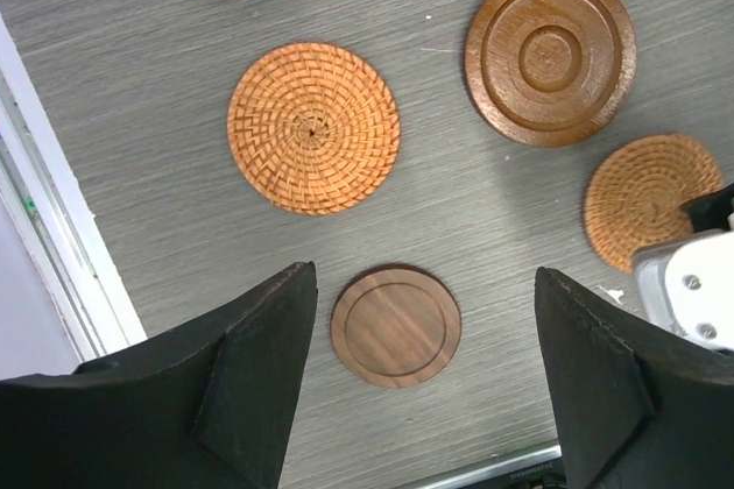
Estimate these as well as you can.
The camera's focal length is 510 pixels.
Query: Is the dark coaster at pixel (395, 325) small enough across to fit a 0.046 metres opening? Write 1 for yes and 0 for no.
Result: 0
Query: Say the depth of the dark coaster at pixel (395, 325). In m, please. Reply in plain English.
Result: Somewhere near 0.348 metres.
